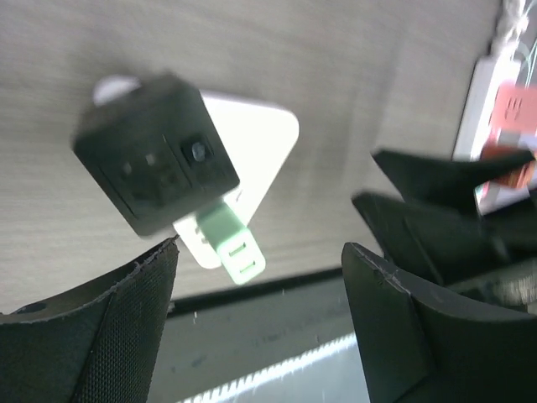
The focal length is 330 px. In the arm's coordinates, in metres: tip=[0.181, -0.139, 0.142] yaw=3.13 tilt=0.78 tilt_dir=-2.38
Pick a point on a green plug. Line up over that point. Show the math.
Green plug: at (224, 231)
Going straight down, the gripper lands at: (161, 177)
Offset right in the image ≈ 0.014 m
Offset up in the image ≈ -0.022 m
Image right, in the arm's axes = (cos(yaw), sin(yaw)) = (cos(3.13), sin(3.13)) = (-1.000, 0.012)
Image up, in the arm's axes = (-sin(yaw), cos(yaw)) = (-0.012, -1.000)
Move = offset right × image right + offset up × image up = 0.014 × (-1.000, 0.012) + (-0.022) × (-0.012, -1.000) = (-0.014, 0.022) m
New position = tip + move = (0.181, -0.139) + (-0.014, 0.022) = (0.167, -0.117) m
Length of the move = √((-0.014)² + 0.022²) = 0.026 m
Lined up before the move (within 0.02 m)? 0.026 ≥ 0.02, so no
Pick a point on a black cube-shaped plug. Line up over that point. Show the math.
Black cube-shaped plug: at (149, 146)
Going straight down, the gripper lands at: (161, 177)
Offset right in the image ≈ -0.033 m
Offset up in the image ≈ 0.042 m
Image right, in the arm's axes = (cos(yaw), sin(yaw)) = (cos(3.13), sin(3.13)) = (-1.000, 0.012)
Image up, in the arm's axes = (-sin(yaw), cos(yaw)) = (-0.012, -1.000)
Move = offset right × image right + offset up × image up = -0.033 × (-1.000, 0.012) + 0.042 × (-0.012, -1.000) = (0.032, -0.042) m
New position = tip + move = (0.181, -0.139) + (0.032, -0.042) = (0.213, -0.181) m
Length of the move = √(0.032² + (-0.042)²) = 0.053 m
Lined up before the move (within 0.02 m)? 0.053 ≥ 0.02, so no
